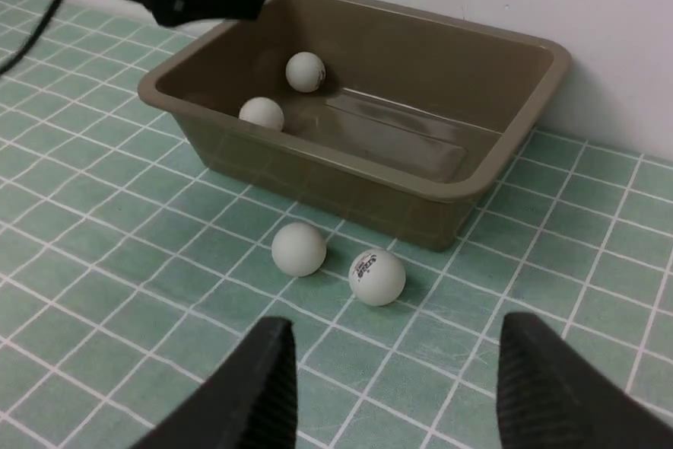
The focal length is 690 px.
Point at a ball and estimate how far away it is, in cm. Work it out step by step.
Location: (377, 272)
Edges: (349, 277), (405, 277)
Apparent size = 405 − 349 = 56 px
True size ≈ 4.0 cm
Distance = focal length × true size ÷ apparent size = 690 × 4.0 ÷ 56 = 49.3 cm
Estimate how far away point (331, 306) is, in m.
0.503
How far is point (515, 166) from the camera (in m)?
0.619
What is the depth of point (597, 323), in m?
0.482
